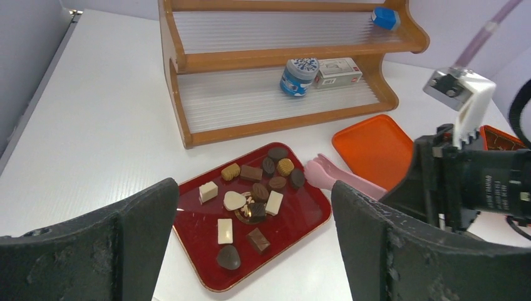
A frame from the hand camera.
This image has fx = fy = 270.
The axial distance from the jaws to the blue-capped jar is 37.3 centimeters.
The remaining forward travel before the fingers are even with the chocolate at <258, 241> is 6.9 centimeters.
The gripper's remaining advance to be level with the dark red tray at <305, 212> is 12.8 centimeters.
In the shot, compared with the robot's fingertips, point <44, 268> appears lower.
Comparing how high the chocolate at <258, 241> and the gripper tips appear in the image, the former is lower.
